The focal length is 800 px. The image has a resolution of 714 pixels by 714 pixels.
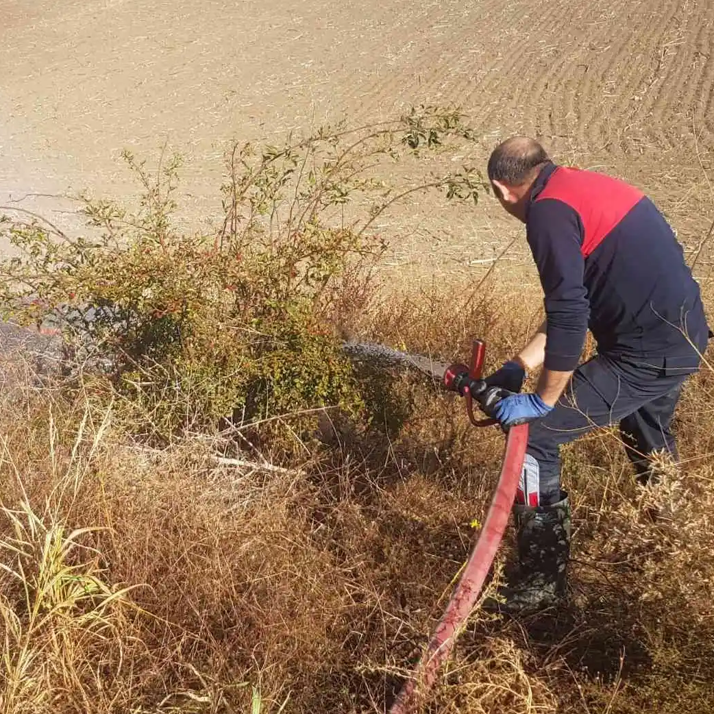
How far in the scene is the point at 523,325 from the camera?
475 centimetres

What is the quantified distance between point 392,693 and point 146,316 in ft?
6.60

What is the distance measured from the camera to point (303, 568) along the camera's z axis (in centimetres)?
291

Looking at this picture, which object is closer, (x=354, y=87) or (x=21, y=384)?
(x=21, y=384)

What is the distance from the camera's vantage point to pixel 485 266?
26.7ft

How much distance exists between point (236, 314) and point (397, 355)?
851 millimetres

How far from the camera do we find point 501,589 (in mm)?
2783

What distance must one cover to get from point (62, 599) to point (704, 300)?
4.87 m

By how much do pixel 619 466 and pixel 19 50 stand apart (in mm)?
20789

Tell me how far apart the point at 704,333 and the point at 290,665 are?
178cm

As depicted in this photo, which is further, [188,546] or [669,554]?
[188,546]

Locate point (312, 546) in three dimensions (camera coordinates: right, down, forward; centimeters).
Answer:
(-17, 70, 302)

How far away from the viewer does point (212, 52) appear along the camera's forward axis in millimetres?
18416

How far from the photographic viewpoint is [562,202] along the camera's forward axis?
2.61 metres

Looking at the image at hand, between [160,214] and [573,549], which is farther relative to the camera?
[160,214]

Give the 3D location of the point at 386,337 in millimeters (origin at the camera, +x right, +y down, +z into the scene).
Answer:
(169, -117, 4687)

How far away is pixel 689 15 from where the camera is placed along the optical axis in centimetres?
1703

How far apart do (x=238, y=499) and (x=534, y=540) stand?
1177 millimetres

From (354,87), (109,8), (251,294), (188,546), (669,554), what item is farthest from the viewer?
(109,8)

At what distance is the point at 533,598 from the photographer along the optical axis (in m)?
2.68

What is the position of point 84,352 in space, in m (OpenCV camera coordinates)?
(-1.33, -0.02, 3.85)

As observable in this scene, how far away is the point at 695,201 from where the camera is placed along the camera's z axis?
9.78 meters

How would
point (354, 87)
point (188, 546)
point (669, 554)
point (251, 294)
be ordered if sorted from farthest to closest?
point (354, 87), point (251, 294), point (188, 546), point (669, 554)
